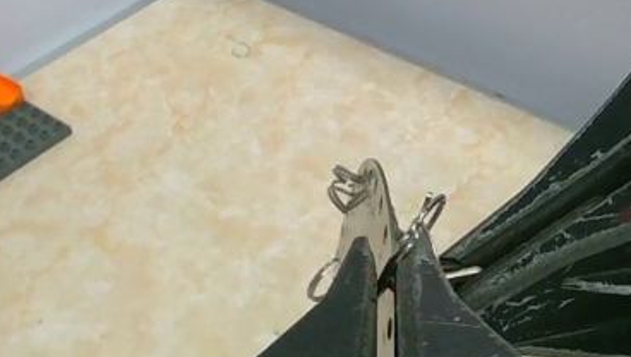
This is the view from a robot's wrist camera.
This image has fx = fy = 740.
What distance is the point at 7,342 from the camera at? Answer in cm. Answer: 57.6 centimetres.
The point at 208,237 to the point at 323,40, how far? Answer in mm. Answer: 318 millimetres.
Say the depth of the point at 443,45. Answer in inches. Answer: 34.4 inches.
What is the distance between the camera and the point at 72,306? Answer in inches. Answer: 23.6 inches.
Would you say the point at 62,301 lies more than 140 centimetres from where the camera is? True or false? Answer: False.
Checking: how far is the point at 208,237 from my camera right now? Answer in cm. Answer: 65.2 centimetres.
